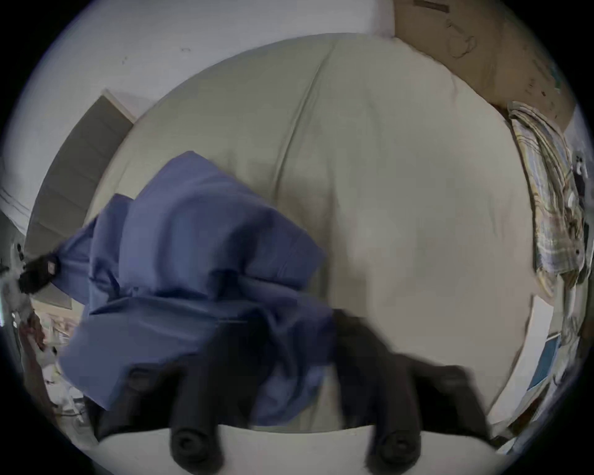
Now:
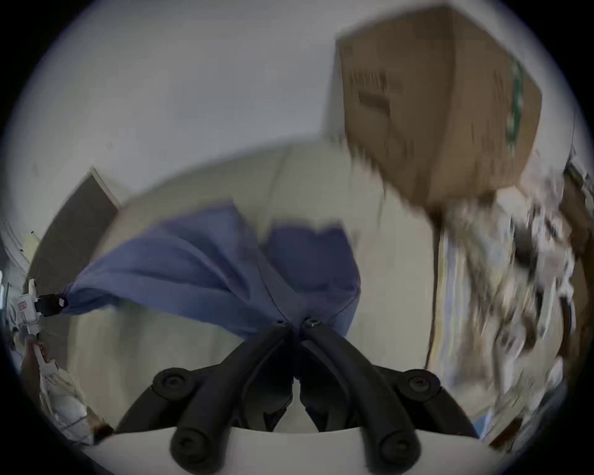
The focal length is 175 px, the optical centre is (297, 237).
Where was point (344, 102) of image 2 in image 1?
[396, 11]
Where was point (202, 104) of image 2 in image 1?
out of view
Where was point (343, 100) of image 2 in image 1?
[395, 10]
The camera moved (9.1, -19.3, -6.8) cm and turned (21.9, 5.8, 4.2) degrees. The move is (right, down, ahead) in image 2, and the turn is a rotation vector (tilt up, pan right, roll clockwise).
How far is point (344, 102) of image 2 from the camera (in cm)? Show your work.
Match in image 1: (396, 11)
Lens distortion: too large to triangulate
Depth by eye ≈ 61.1 cm
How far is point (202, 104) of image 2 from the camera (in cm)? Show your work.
Match in image 1: out of view, so can't triangulate
Depth by eye ≈ 54.6 cm
